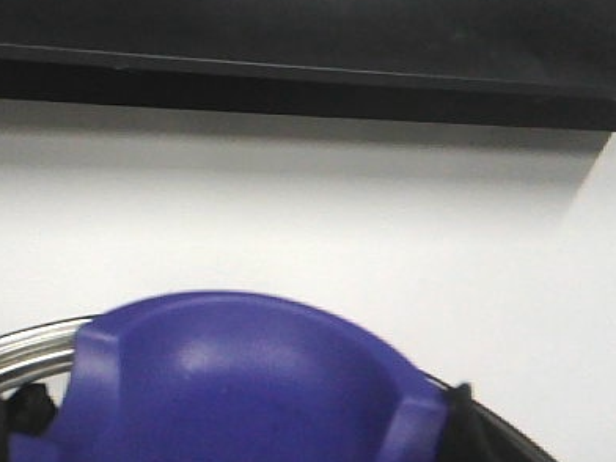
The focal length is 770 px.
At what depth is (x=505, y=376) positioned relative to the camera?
530 mm

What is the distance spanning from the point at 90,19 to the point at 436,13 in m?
0.16

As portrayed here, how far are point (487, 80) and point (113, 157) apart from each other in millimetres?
188

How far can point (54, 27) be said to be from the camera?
12.13 inches

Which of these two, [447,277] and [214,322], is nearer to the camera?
[214,322]

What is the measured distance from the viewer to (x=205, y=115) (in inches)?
15.73

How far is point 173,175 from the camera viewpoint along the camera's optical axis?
40.3 cm

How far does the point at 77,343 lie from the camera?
0.365ft

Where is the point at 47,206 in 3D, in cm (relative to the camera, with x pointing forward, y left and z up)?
(38.5, 13.3, 1.2)

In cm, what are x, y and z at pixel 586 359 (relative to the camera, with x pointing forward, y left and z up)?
(54.8, -18.9, -8.7)

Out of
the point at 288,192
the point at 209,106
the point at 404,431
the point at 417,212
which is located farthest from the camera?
the point at 417,212

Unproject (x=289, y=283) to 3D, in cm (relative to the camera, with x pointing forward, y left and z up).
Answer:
(45.0, 1.1, -3.1)

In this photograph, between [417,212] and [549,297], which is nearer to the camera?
[417,212]

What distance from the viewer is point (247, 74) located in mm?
326

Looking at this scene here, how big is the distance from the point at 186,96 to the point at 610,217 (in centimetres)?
31.0

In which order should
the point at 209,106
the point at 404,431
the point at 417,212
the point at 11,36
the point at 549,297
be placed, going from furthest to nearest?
the point at 549,297, the point at 417,212, the point at 209,106, the point at 11,36, the point at 404,431

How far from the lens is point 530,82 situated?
384mm

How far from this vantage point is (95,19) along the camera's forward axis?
315 mm

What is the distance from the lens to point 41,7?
0.31 m

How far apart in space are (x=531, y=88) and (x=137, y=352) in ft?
1.01

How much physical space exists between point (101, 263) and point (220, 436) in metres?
0.31

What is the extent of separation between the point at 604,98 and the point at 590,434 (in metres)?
0.28

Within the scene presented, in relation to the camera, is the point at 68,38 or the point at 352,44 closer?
the point at 68,38
